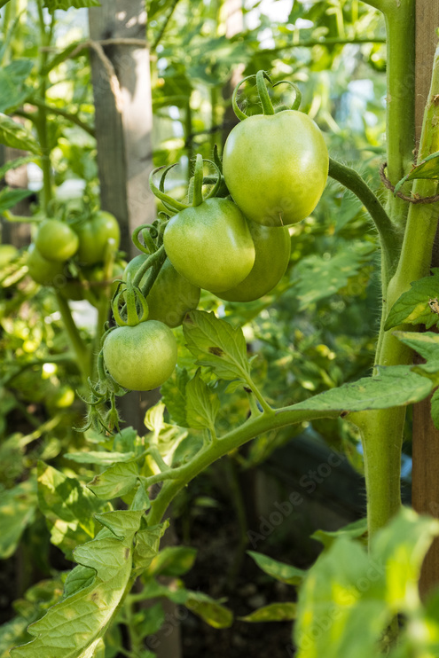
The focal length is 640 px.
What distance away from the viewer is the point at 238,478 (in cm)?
186

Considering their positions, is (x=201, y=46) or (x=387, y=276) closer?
(x=387, y=276)

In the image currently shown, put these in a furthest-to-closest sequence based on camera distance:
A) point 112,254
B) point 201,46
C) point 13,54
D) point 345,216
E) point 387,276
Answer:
point 13,54
point 201,46
point 112,254
point 345,216
point 387,276

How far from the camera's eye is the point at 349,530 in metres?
0.77

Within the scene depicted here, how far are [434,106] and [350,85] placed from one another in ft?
10.6

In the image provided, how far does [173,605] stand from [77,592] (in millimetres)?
911

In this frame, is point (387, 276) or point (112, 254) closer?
point (387, 276)

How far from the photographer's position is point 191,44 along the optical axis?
1374 mm

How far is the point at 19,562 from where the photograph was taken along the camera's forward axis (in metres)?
1.55

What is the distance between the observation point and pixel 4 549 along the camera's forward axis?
3.90 ft

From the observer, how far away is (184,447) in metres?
0.89

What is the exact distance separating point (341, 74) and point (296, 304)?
4.98 ft

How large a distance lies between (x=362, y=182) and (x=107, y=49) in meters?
0.71

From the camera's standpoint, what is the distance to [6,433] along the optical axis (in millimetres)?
1869

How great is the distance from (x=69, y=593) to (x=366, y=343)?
1.10 metres

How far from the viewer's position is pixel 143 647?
108 centimetres

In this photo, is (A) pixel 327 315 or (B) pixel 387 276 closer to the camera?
(B) pixel 387 276

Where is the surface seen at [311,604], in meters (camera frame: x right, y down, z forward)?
(0.03, 0.09, 0.21)

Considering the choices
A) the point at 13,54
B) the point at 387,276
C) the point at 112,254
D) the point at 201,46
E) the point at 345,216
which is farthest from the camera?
the point at 13,54

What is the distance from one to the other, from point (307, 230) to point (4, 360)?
0.78m

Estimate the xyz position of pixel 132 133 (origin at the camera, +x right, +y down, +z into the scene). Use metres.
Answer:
(-0.15, -0.33, 1.10)

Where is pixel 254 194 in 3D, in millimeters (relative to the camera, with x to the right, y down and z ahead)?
(25, -96, 461)

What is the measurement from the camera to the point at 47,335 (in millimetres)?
1627
